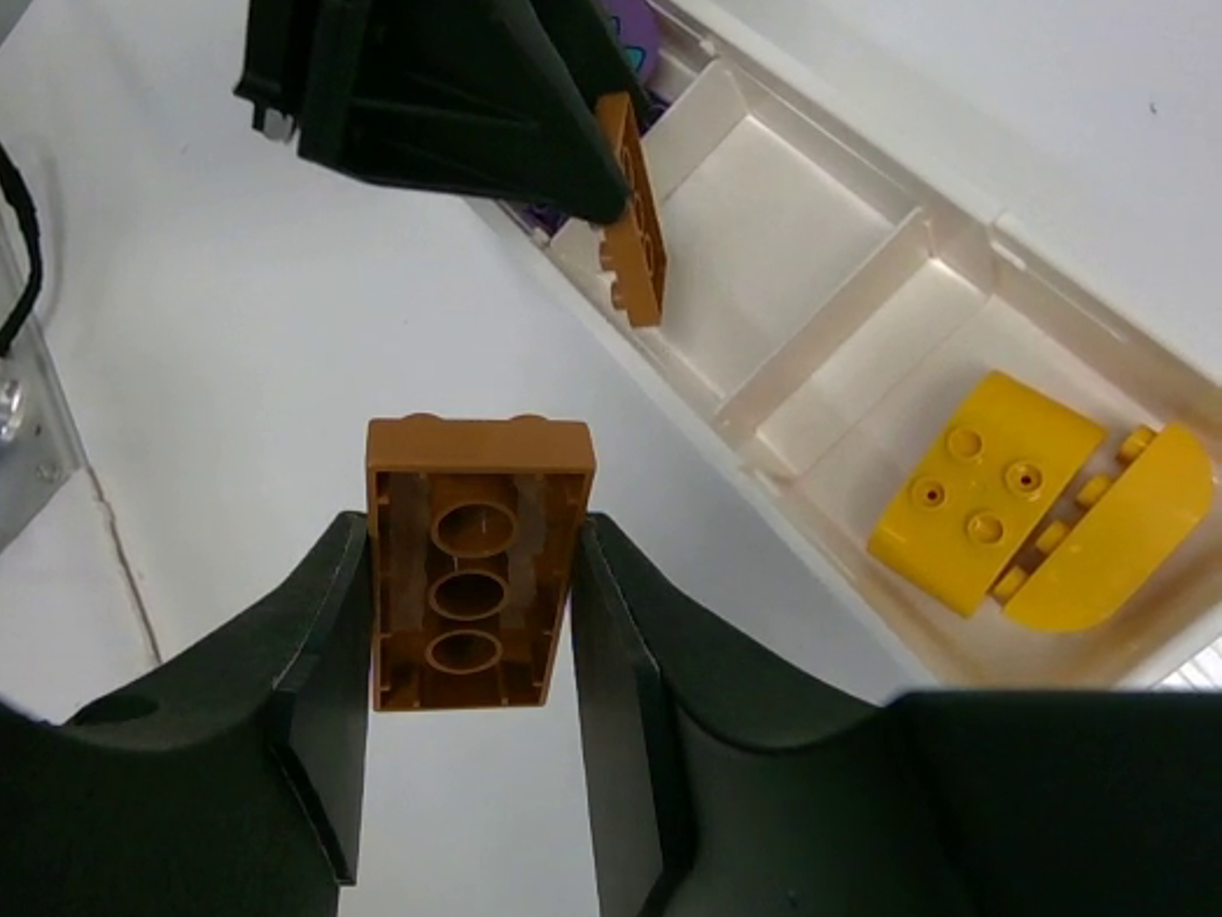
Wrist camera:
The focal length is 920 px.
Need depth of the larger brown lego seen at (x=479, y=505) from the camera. approx. 13.2 cm
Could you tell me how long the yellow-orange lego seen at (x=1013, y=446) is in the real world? approx. 5.9 cm
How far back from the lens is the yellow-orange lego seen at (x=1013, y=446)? approx. 23.5 cm
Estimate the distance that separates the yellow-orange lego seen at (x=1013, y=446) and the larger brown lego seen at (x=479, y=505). approx. 17.2 cm
